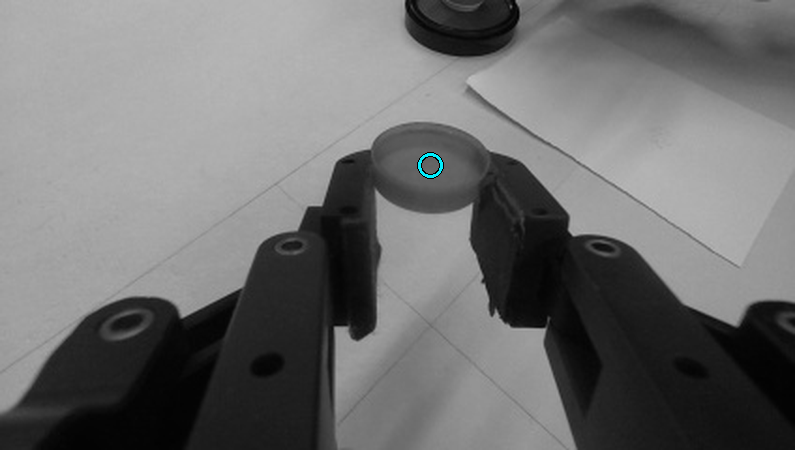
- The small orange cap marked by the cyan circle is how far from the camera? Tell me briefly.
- Roughly 0.110 m from the viewpoint.
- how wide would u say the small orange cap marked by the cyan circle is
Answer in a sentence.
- I'd say 0.031 m.
